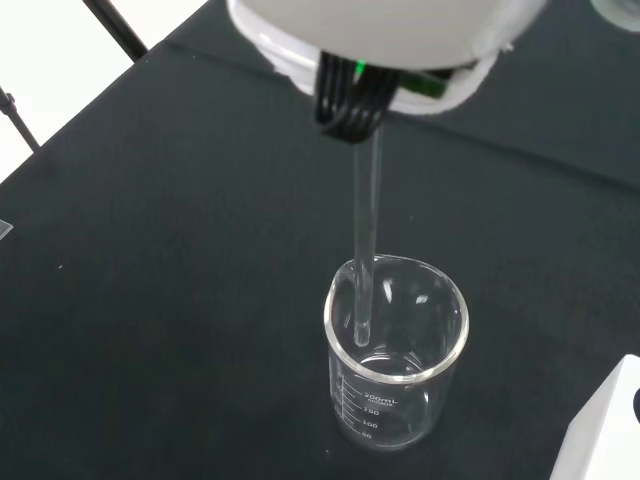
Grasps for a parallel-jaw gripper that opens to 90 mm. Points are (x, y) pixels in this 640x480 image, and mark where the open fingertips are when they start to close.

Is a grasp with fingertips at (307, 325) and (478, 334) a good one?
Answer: Yes

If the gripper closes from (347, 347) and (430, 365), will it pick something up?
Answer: No

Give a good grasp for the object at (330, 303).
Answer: [[306, 324], [482, 351]]

